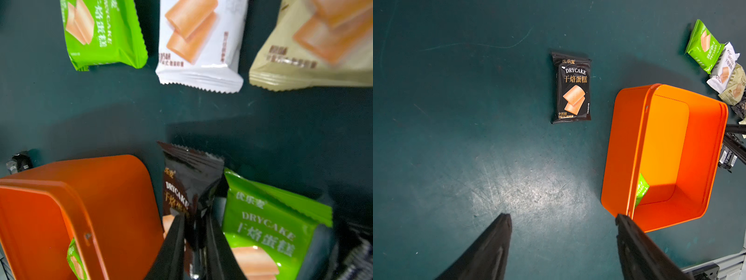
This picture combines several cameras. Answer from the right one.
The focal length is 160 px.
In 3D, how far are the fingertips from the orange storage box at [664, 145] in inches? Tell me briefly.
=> 10.3 inches.
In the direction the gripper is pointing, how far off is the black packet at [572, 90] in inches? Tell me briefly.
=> Still 4.9 inches.
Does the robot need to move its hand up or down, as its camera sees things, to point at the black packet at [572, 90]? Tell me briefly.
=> Up, toward the black packet at [572, 90].
